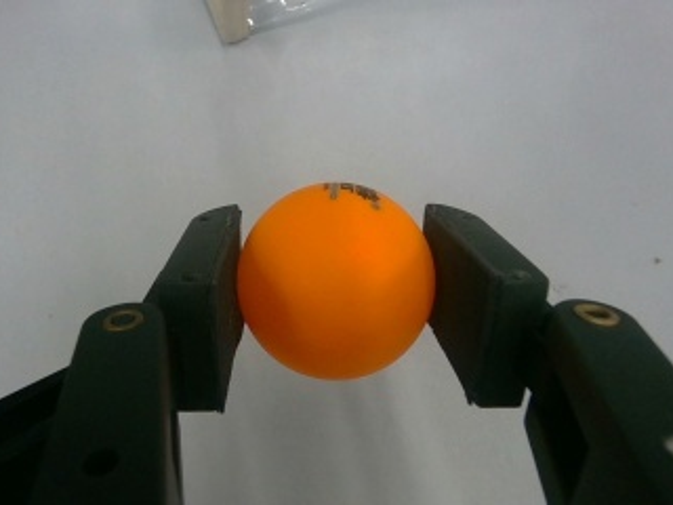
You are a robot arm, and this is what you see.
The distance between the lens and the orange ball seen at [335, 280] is 89 millimeters.
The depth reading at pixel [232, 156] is 174 millimeters.
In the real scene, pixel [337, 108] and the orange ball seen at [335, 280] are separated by 108 millimeters, point to point.
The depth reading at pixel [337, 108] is 178 millimeters.
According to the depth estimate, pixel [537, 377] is 79 millimeters from the camera.
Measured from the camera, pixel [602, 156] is 174 millimeters away.
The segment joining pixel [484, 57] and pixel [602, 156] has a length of 57 millimeters.
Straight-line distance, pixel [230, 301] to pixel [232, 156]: 98 millimeters.
